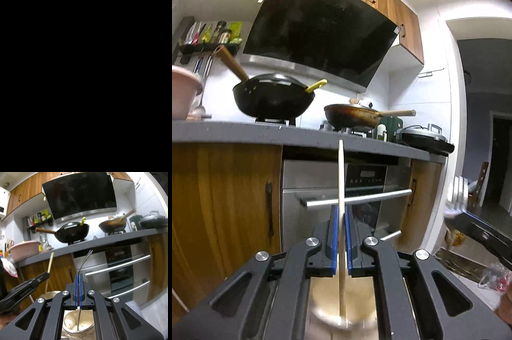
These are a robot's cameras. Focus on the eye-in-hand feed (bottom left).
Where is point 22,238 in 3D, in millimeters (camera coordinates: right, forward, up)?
(-939, 938, 274)

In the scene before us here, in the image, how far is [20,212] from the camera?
76.8 centimetres

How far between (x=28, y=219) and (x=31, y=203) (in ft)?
0.798

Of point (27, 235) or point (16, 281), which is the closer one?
point (16, 281)

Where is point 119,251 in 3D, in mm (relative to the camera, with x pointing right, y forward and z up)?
(230, 484, 29)

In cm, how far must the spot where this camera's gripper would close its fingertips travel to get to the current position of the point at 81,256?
37.9

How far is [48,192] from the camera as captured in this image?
68.2 cm

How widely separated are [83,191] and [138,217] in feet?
2.594

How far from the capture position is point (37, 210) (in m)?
0.933

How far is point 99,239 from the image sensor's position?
1.478ft

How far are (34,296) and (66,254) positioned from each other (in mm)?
489

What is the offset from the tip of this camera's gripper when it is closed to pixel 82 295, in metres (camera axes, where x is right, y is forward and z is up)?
(0.006, -0.049, -0.004)

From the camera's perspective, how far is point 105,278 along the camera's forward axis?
49.9 cm

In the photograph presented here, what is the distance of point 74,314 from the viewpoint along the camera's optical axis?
0.158 metres

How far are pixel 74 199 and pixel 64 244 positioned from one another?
0.631 meters

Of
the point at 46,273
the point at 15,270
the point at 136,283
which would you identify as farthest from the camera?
the point at 136,283

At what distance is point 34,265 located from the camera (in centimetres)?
50.1

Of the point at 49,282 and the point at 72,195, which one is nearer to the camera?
the point at 49,282

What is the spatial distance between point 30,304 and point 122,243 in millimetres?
901

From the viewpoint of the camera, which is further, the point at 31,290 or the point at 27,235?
the point at 27,235

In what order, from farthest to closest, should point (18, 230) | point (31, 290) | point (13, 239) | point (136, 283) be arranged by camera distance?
point (18, 230)
point (13, 239)
point (136, 283)
point (31, 290)

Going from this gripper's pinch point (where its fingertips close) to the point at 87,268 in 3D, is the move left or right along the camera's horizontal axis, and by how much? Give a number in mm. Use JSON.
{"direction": "right", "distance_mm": 30}

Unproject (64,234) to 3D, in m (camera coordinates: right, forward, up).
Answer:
(-0.164, 0.650, 0.181)

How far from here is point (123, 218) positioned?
590 mm

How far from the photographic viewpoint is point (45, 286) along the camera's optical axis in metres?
0.517

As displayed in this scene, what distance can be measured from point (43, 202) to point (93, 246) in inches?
38.90

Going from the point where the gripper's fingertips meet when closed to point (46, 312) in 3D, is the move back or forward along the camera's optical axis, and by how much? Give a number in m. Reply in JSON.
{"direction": "back", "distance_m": 0.069}
